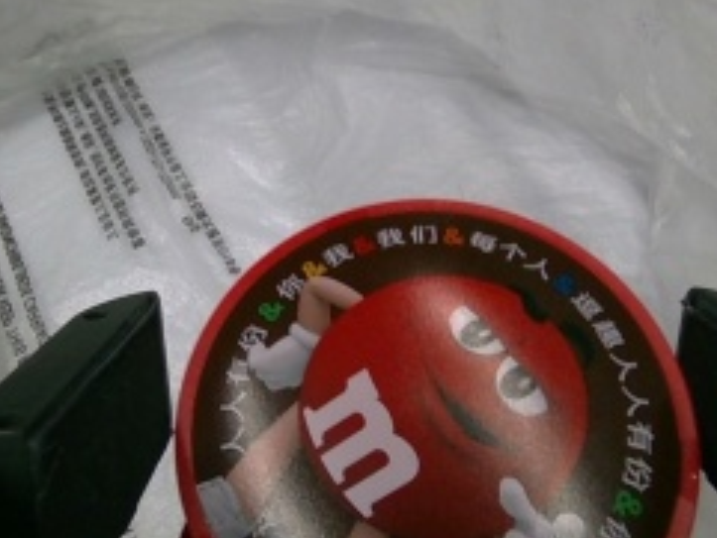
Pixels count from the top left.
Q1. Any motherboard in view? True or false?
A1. False

Q2. Give a pixel on the small red-lidded round candy tub, and its distance along the optical axis in centimetres.
A2. (432, 426), 7.5 cm

